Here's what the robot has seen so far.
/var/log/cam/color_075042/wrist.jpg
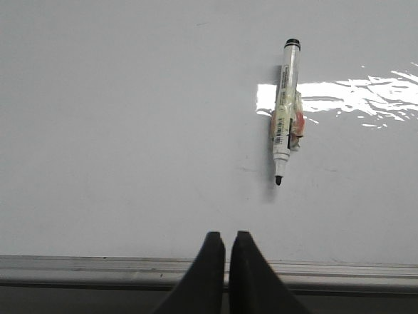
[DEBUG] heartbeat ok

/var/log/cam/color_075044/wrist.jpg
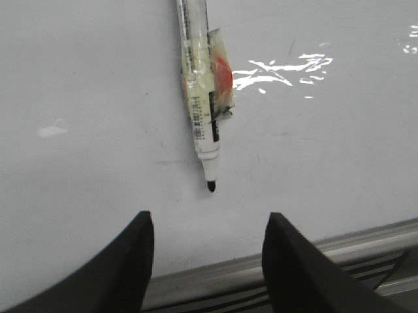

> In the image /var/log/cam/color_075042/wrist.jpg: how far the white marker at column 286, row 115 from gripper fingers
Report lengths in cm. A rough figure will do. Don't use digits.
Twenty centimetres
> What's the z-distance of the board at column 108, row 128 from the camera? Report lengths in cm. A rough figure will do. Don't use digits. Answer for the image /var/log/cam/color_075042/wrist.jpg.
Thirty-three centimetres
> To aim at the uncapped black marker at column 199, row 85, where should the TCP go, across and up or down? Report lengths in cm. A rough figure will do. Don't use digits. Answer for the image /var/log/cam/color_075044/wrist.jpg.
Left: zero centimetres and up: four centimetres
